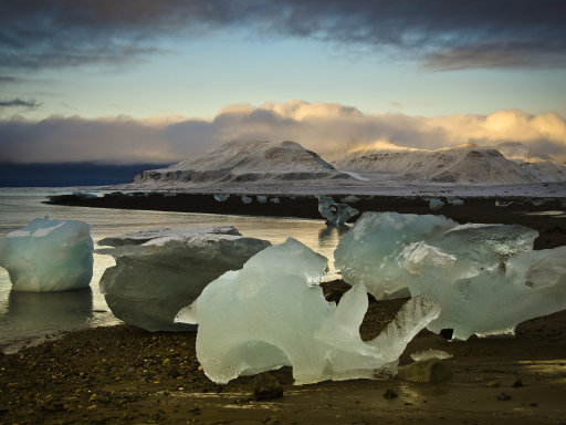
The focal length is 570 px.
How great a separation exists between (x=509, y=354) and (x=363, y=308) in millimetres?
1382

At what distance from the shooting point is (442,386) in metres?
3.65

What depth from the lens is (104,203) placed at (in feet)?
170

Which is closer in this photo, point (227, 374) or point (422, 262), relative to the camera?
point (227, 374)

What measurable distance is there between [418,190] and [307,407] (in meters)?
78.3

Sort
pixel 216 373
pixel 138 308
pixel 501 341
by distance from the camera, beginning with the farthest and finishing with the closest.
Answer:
pixel 138 308 → pixel 501 341 → pixel 216 373

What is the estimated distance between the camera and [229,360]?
4.23 metres

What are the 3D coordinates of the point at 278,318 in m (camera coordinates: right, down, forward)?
(-0.04, 0.75, 4.04)

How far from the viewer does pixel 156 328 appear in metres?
6.79

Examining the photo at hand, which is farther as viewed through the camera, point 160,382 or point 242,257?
point 242,257

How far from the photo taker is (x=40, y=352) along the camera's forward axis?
19.3 feet

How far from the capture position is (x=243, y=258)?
275 inches

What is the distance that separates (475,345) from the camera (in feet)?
16.1

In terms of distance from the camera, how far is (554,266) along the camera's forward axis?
4.79 meters

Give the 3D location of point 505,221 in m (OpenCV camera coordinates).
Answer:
(8.27, 0.35, 21.20)

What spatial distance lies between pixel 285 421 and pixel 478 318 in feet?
8.30

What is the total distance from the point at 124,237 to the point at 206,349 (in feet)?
14.8

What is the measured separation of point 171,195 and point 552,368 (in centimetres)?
6090

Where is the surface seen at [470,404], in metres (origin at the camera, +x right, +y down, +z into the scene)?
(1.05, 1.08, 3.22)

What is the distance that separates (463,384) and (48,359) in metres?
4.00

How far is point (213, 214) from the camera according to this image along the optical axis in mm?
35650

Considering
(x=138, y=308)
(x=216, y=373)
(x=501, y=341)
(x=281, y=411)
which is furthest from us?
(x=138, y=308)

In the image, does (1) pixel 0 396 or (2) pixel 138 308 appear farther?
(2) pixel 138 308
